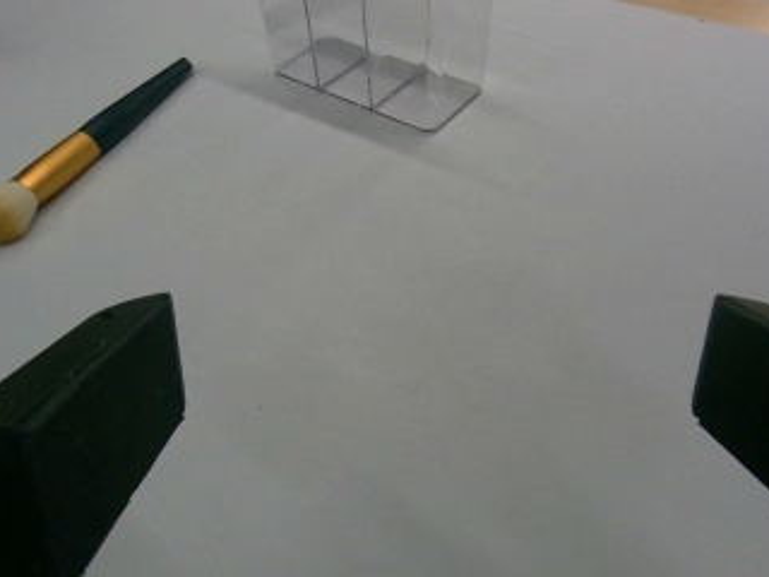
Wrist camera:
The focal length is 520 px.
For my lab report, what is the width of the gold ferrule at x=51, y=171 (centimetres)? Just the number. 1.9
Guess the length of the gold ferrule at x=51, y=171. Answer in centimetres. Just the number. 4.2
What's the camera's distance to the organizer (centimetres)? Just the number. 27.0
